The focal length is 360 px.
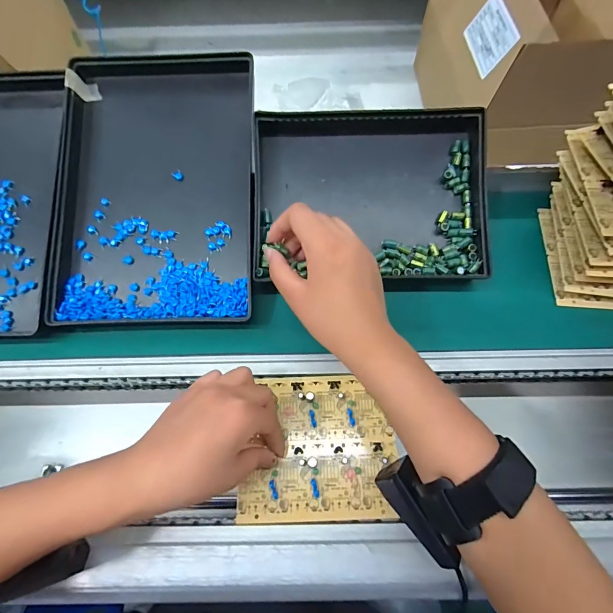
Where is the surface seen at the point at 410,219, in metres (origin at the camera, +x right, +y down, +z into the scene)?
(0.110, -0.091, 0.375)

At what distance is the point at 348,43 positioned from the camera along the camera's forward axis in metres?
0.725

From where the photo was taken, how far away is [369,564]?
0.270m

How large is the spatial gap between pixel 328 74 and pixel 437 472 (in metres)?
0.705

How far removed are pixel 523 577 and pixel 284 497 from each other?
176 mm

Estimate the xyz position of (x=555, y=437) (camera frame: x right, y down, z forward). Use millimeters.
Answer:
(285, 149, 402)

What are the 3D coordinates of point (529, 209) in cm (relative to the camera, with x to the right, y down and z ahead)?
(25.3, -11.0, 39.9)

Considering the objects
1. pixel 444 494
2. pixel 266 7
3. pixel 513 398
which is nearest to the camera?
pixel 444 494

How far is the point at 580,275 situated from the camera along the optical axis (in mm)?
333

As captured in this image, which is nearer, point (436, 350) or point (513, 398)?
point (436, 350)

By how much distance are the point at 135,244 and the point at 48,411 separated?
0.256 meters

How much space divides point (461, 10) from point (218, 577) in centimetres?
73.3

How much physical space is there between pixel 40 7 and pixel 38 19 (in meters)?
0.019

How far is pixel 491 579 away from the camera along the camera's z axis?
199mm

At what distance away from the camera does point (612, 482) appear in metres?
0.367

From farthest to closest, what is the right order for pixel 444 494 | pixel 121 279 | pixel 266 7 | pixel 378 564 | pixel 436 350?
pixel 266 7
pixel 121 279
pixel 436 350
pixel 378 564
pixel 444 494

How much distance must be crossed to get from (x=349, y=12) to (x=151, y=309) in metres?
0.861

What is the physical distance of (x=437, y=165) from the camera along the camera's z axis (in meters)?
0.374

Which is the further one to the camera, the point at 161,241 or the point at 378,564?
the point at 161,241

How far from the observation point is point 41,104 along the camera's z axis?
409 millimetres

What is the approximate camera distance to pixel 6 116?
1.311ft

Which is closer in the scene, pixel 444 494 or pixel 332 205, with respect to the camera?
pixel 444 494

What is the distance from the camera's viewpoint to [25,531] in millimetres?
205
